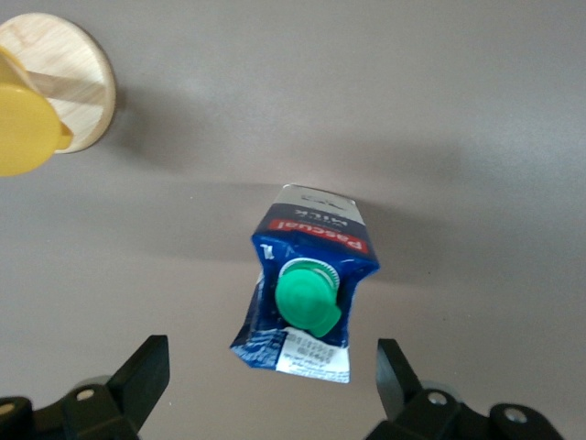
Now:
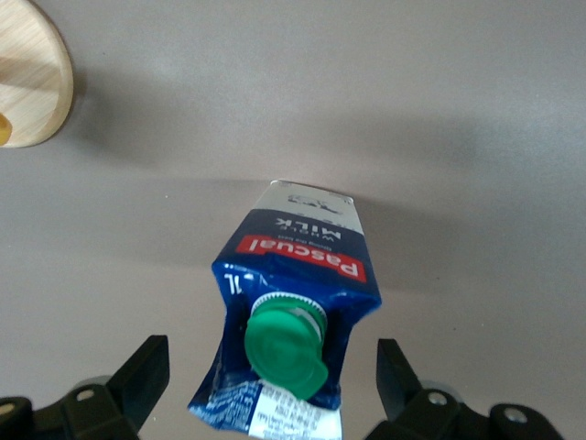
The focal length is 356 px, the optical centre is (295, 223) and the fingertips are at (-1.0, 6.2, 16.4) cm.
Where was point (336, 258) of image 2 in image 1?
[344, 236]
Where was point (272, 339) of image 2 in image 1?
[297, 291]
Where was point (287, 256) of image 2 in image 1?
[307, 233]
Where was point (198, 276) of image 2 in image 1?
[216, 269]
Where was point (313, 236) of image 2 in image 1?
[325, 222]
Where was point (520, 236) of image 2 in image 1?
[500, 235]
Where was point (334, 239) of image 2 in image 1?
[342, 225]
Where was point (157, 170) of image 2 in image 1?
[184, 174]
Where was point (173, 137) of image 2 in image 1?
[199, 146]
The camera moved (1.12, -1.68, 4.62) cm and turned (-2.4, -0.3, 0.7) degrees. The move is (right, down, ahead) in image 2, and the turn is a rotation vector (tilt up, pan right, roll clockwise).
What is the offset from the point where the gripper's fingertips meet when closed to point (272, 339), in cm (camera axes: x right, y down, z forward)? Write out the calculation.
Same point in image 1: (297, 291)
Lens distortion: small
Without the rotation = (297, 291) rotated by (2.4, 0.3, -0.7) degrees = (300, 276)
Disparity in y = 276 - 339 = -63 px
Pixels from centre = 276 - 223 = 53 px
Depth = (focal length · move down - pixels from centre · move ahead) / disparity = (356 · (-1.68) - 53 · 4.62) / (-63) = (-598.08 - 244.86) / (-63) = -842.94 / (-63) = 13.4 cm
Right of the camera = (x - centre x) · depth / focal length = (272 - 295) · 13.4 / 356 = -0.9 cm
Down from the camera = (y - centre y) · depth / focal length = (339 - 223) · 13.4 / 356 = 4.4 cm
From the fingertips = (right, down, depth) - fingertips = (-0.9, 4.4, 13.4) - (-1.0, 6.2, 16.4) = (0.1, -1.8, -3.0) cm
Between the fingers? no
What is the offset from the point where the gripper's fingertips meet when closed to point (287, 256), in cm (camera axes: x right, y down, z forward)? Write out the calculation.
Same point in image 1: (307, 233)
Lens distortion: small
Without the rotation = (307, 233) rotated by (2.4, 0.3, -0.7) degrees = (309, 218)
Disparity in y = 218 - 256 = -38 px
Pixels from centre = 218 - 223 = -5 px
Depth = (focal length · move down - pixels from centre · move ahead) / disparity = (356 · (-1.68) - (-5) · 4.62) / (-38) = (-598.08 - (-23.1)) / (-38) = -574.98 / (-38) = 15.1 cm
Right of the camera = (x - centre x) · depth / focal length = (287 - 295) · 15.1 / 356 = -0.3 cm
Down from the camera = (y - centre y) · depth / focal length = (256 - 223) · 15.1 / 356 = 1.4 cm
From the fingertips = (right, down, depth) - fingertips = (-0.3, 1.4, 15.1) - (-1.0, 6.2, 16.4) = (0.7, -4.8, -1.3) cm
Between the fingers? no
